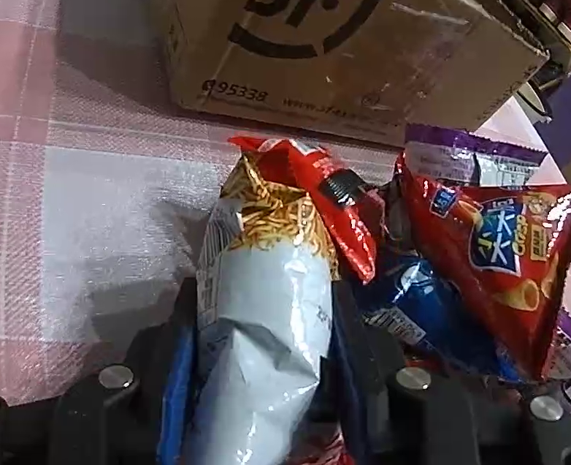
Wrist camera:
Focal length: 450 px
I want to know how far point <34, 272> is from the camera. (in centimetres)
12.6 centimetres
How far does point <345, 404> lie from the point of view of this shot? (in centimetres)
8.5 centimetres
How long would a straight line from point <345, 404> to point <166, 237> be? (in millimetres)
97 millimetres
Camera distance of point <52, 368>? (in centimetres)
11.5 centimetres
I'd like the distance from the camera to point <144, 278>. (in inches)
5.8 inches
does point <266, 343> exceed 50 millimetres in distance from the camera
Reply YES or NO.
YES
